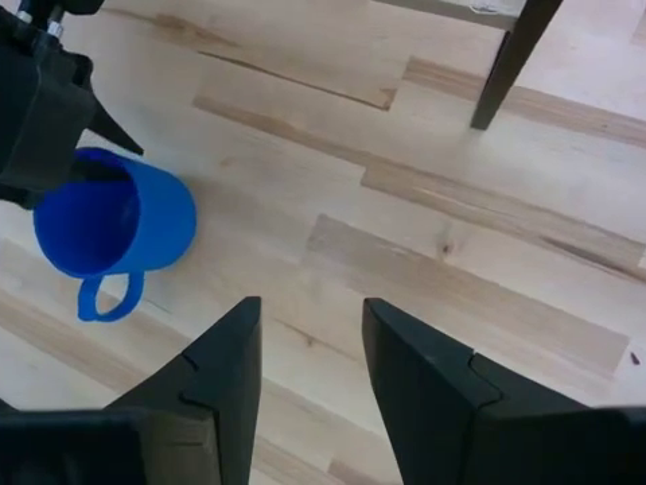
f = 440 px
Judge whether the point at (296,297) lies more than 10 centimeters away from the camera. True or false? true
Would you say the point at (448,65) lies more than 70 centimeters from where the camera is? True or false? false
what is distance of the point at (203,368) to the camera approximately 7.0 centimeters
